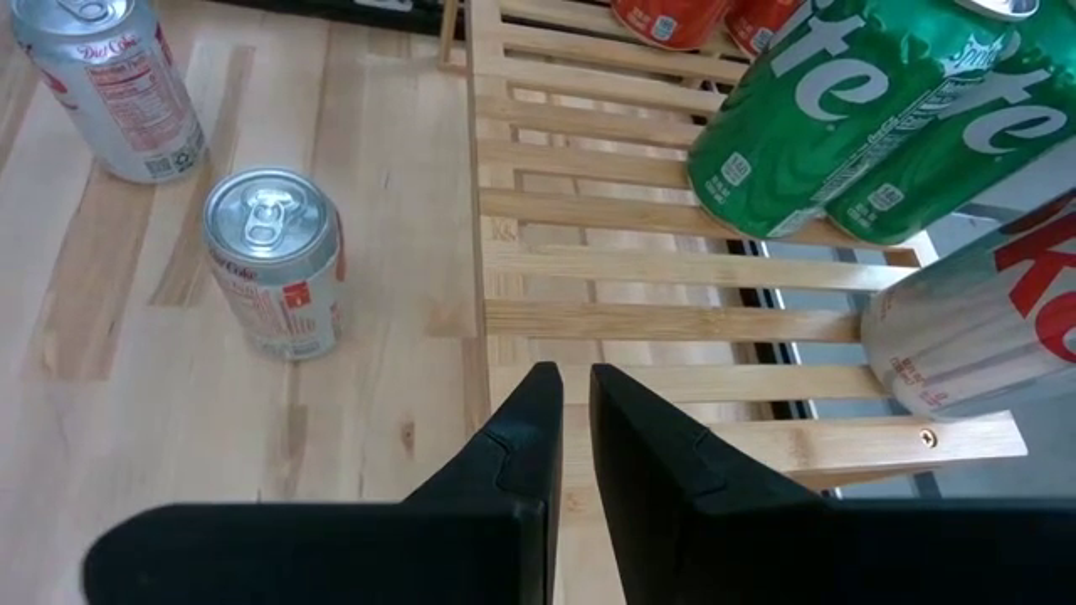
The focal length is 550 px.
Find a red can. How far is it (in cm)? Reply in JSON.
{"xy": [663, 31], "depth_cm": 29.1}
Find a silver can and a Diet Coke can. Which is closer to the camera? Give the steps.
Silver can: pixel (91, 41), depth: about 27.4 cm
Diet Coke can: pixel (969, 326), depth: about 20.1 cm
Compare the depths: 20.1 < 27.4
Closer: Diet Coke can
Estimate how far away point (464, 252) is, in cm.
41.1
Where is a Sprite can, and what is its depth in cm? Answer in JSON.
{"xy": [868, 64], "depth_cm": 17.5}
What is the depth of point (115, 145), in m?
0.328
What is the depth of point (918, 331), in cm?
22.0
